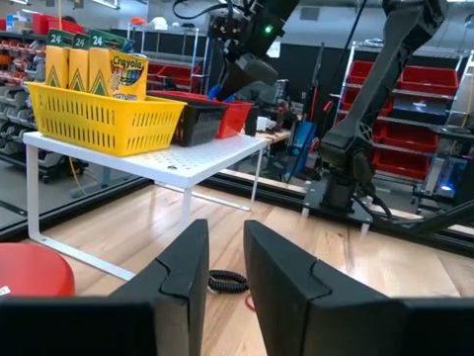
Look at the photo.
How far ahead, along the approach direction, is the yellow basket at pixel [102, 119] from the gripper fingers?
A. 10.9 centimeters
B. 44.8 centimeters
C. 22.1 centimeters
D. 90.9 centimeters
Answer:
C. 22.1 centimeters
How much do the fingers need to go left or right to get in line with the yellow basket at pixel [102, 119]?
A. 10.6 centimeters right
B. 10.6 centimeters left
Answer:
B. 10.6 centimeters left
